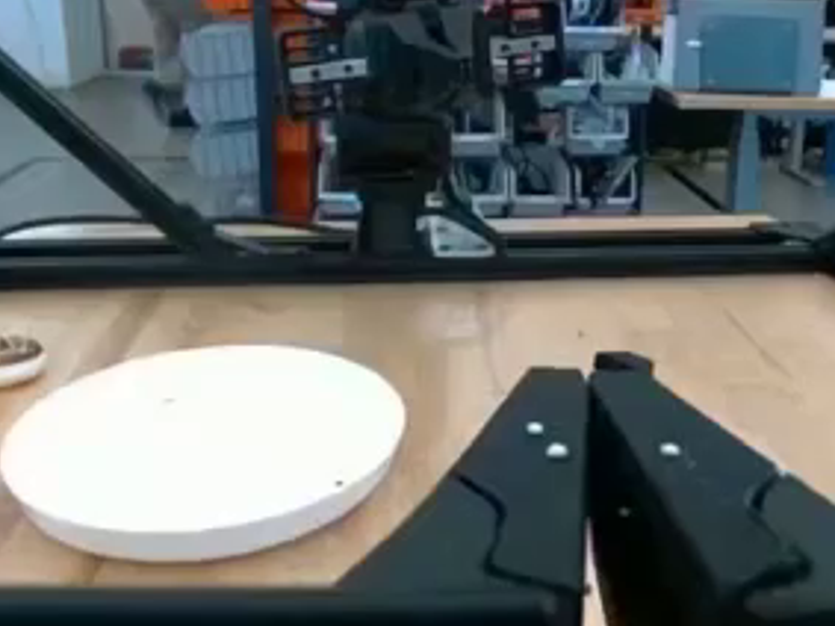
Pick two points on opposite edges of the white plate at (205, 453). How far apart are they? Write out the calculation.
Actual size ≈ 18.4 cm
Edges: (1, 453), (393, 453)
Apparent size = 393 - 1 = 392 px
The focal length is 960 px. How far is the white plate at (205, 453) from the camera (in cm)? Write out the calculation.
Distance = focal length * actual size / apparent size = 960 * 18.4 / 392 = 45.1 cm
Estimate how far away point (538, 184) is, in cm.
219.8
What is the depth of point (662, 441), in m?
0.08
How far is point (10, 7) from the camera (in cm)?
448.5
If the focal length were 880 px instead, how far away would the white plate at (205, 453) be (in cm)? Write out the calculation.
Distance = focal length * actual size / apparent size = 880 * 18.4 / 392 = 41.3 cm
